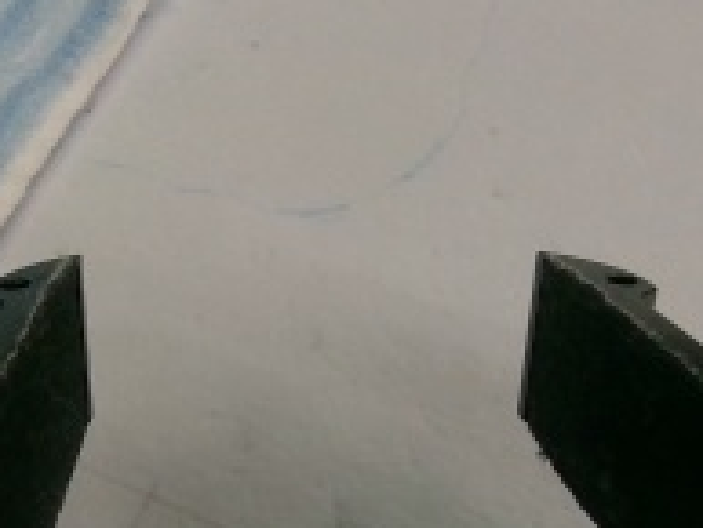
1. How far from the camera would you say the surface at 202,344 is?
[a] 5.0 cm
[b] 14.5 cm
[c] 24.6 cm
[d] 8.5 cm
b
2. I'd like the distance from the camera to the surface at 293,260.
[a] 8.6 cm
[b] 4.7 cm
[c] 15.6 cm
c
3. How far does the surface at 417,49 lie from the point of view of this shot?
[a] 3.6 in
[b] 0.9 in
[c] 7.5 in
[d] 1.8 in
c
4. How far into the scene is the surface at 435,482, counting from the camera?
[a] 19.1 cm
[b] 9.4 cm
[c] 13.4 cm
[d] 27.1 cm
c
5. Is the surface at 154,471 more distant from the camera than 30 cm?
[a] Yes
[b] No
b
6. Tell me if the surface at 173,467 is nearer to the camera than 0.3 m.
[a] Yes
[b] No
a
